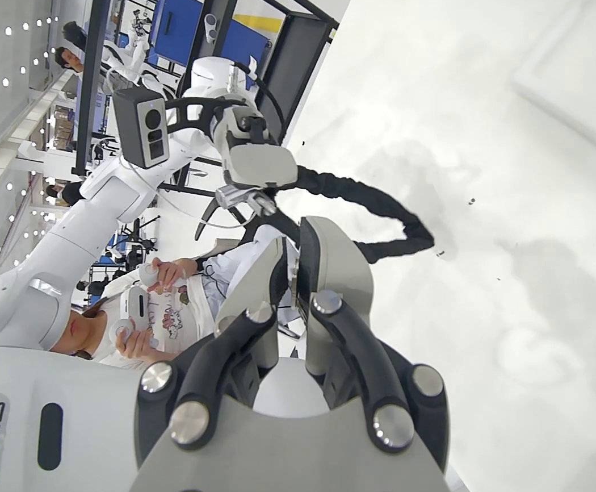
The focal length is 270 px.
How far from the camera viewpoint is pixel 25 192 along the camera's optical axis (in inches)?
186.48

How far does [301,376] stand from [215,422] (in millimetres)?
551

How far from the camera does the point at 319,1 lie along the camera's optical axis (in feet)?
5.11

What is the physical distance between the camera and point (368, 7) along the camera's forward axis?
50.5 centimetres

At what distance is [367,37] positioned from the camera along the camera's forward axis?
50.3 centimetres

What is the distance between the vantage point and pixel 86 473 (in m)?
0.26

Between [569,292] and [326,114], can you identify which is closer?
[569,292]

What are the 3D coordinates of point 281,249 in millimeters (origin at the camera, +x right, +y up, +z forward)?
(-8, -2, 124)

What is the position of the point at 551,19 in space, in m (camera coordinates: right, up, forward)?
(0.309, 0.276, 0.281)

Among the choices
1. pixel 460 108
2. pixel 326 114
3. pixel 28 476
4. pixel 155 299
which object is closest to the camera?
pixel 28 476

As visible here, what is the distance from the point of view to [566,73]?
0.813 ft

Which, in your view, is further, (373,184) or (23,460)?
(373,184)

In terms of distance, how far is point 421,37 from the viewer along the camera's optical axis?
417 millimetres

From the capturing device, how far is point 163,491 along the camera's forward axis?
47mm

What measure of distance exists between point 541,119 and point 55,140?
673.0cm

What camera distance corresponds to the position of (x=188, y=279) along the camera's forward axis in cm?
95.6

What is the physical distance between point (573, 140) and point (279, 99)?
3.519ft

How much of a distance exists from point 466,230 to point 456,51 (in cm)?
26.8

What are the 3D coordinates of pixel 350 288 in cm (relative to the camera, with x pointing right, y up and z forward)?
(1.9, -1.6, 10.0)

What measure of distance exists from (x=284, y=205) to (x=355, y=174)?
230 mm

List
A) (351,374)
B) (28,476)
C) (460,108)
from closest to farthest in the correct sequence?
(351,374) → (28,476) → (460,108)

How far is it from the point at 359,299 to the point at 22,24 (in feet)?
23.63

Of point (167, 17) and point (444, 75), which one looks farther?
point (167, 17)
